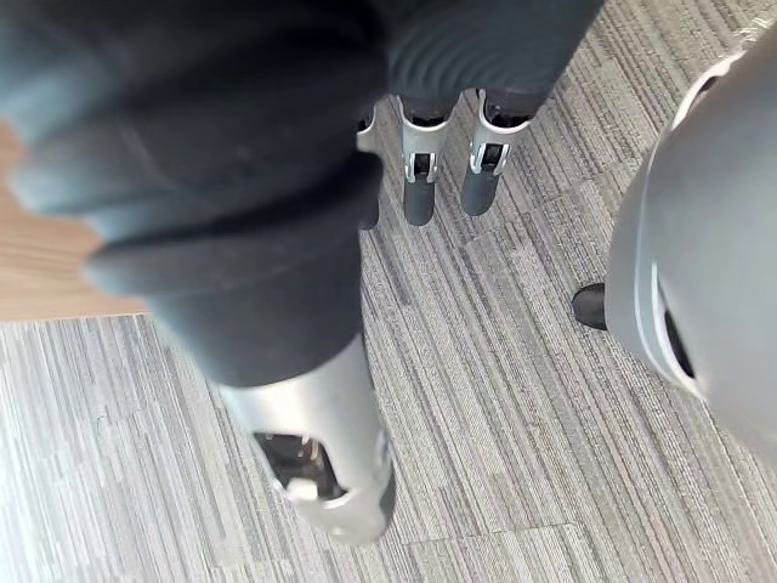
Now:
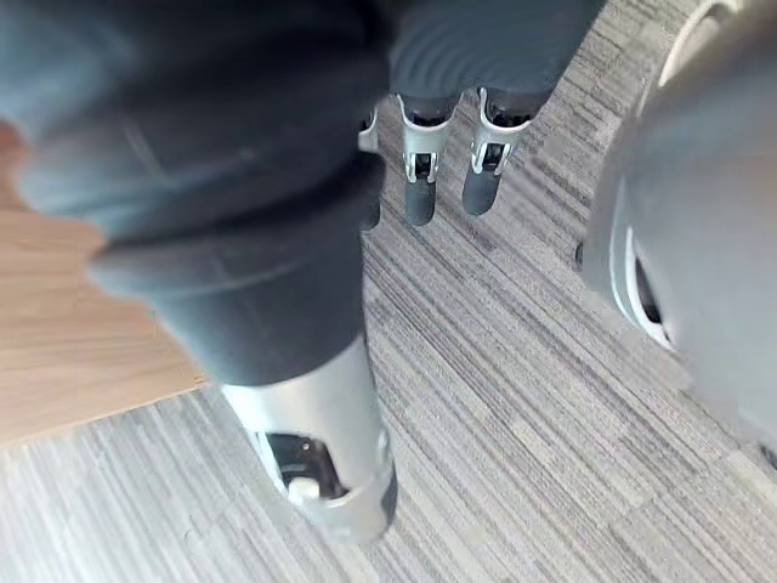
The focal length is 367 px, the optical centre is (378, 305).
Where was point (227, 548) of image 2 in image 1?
[128, 445]
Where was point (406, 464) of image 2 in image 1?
hidden
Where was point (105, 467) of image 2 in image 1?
[44, 335]
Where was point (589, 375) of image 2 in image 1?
[435, 435]
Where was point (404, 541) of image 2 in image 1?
[263, 496]
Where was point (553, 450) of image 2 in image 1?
hidden
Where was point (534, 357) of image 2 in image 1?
[403, 403]
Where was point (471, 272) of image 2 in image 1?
[382, 314]
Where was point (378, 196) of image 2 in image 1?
on the gripper
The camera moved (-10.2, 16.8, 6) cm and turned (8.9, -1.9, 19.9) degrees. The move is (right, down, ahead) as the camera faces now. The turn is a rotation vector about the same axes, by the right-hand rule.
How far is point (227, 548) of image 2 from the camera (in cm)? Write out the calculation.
Same point in image 1: (128, 445)
Lens distortion: small
Without the rotation = (128, 445) rotated by (-8.9, 1.9, -19.9) degrees = (200, 594)
Disparity in y = 594 - 548 = 46 px
Pixels from centre = 594 - 305 = 289 px
Depth = (focal length * move down - pixels from centre * move ahead) / disparity = (367 * 16.8 - 289 * 6) / 46 = (6165.6 - 1734) / 46 = 4431.6 / 46 = 96.3 cm
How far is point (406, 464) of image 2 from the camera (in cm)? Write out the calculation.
Same point in image 1: hidden, so can't triangulate
Depth: about 70.3 cm
